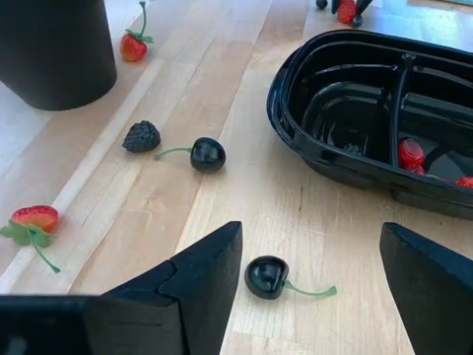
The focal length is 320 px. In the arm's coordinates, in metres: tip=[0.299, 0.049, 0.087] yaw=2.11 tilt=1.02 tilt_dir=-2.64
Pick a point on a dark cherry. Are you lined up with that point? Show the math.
Dark cherry: pixel (267, 276)
Spot straight below the gripper: (292, 316)
Error right in the image ≈ -0.015 m
Error up in the image ≈ 0.016 m
Image right, in the arm's axes = (cos(yaw), sin(yaw)) = (cos(2.11), sin(2.11)) = (-0.513, 0.858)
Image up, in the arm's axes = (-sin(yaw), cos(yaw)) = (-0.858, -0.513)
Move = error right * image right + error up * image up = -0.015 * (-0.513, 0.858) + 0.016 * (-0.858, -0.513) = (-0.006, -0.021) m
Target = tip + move = (0.299, 0.049) + (-0.006, -0.021) = (0.293, 0.028) m
Distance to move = sqrt((-0.006)^2 + (-0.021)^2) = 0.022 m
Lined up (within 0.02 m)? 0.022 >= 0.02, so no
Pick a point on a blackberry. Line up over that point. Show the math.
Blackberry: pixel (141, 136)
Spot straight below the gripper: (292, 316)
Error right in the image ≈ -0.113 m
Error up in the image ≈ 0.120 m
Image right, in the arm's axes = (cos(yaw), sin(yaw)) = (cos(2.11), sin(2.11)) = (-0.513, 0.858)
Image up, in the arm's axes = (-sin(yaw), cos(yaw)) = (-0.858, -0.513)
Move = error right * image right + error up * image up = -0.113 * (-0.513, 0.858) + 0.120 * (-0.858, -0.513) = (-0.045, -0.159) m
Target = tip + move = (0.299, 0.049) + (-0.045, -0.159) = (0.254, -0.110) m
Distance to move = sqrt((-0.045)^2 + (-0.159)^2) = 0.165 m
Lined up before moving (within 0.02 m)? 0.165 >= 0.02, so no
